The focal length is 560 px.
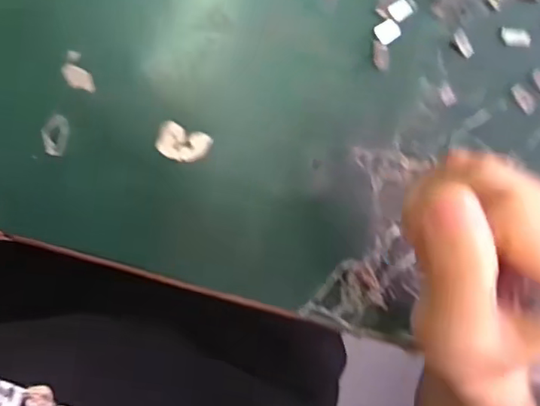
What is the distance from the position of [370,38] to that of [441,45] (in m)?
0.04

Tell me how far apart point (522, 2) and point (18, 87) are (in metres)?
0.29

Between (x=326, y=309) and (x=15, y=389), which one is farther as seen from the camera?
(x=326, y=309)

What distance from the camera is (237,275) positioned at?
38.2cm

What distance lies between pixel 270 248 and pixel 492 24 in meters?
0.18

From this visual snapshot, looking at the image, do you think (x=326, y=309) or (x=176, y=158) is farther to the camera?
(x=326, y=309)

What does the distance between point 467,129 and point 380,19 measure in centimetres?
7.8

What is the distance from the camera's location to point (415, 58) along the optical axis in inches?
12.56

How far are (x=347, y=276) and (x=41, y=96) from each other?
212 mm

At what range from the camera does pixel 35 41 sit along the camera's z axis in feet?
1.04

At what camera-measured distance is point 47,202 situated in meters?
0.34

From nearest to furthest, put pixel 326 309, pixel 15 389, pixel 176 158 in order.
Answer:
1. pixel 15 389
2. pixel 176 158
3. pixel 326 309

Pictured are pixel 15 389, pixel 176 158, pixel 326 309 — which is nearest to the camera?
pixel 15 389

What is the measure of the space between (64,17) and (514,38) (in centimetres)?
25.7

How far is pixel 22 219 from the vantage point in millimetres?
333

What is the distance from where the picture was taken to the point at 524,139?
13.56 inches

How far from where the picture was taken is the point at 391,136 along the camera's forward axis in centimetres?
32.4

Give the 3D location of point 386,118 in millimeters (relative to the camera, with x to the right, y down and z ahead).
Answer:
(60, -47, 321)

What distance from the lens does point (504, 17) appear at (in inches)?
12.96

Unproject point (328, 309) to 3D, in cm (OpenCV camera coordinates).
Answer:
(3.0, 5.8, 32.9)

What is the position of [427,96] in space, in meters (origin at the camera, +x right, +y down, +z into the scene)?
(0.082, -0.058, 0.324)

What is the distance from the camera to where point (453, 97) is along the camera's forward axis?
1.076 ft
